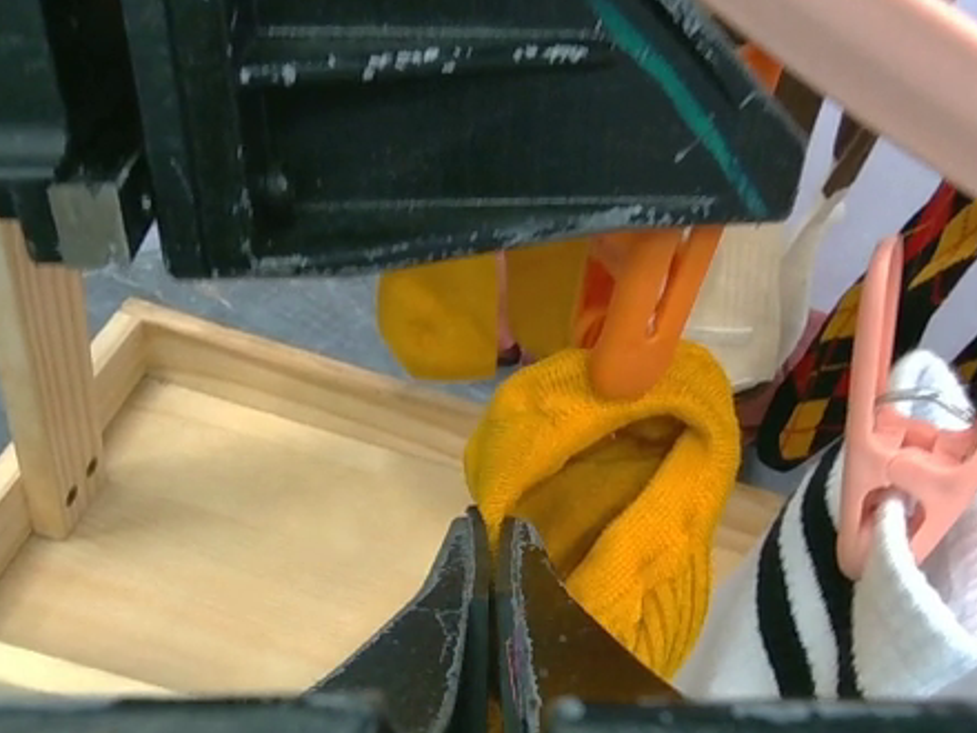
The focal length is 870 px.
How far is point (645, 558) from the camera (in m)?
0.150
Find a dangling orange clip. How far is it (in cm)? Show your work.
Pixel: (642, 274)
Edges: (586, 282), (685, 321)
Apparent span = sqrt((685 - 586)^2 + (321 - 282)^2) = 106 px
Actual span ≈ 1.8 cm
Distance = focal length * actual span / apparent span = 870 * 1.8 / 106 = 14.8 cm
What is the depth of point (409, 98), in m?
0.105
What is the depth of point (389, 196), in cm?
11.1
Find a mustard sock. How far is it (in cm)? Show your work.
Pixel: (625, 485)
Edges: (512, 375), (711, 535)
Apparent span = sqrt((711 - 512)^2 + (535 - 375)^2) = 255 px
Actual span ≈ 4.6 cm
Distance = focal length * actual span / apparent span = 870 * 4.6 / 255 = 15.7 cm
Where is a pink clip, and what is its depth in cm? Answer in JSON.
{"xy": [895, 452], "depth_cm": 13.5}
